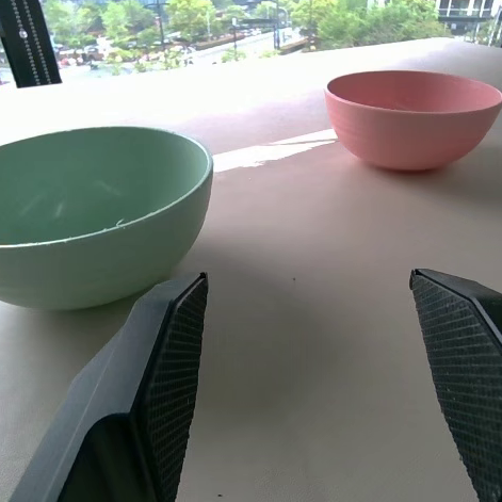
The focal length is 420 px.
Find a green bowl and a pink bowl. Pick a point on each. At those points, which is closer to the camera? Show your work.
Green bowl: at (78, 219), depth: about 24.9 cm
Pink bowl: at (410, 120), depth: about 28.5 cm
Comparison: 24.9 < 28.5
Answer: green bowl
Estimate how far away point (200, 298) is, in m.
0.097
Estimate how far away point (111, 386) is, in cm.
6.2
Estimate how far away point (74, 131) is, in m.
0.246
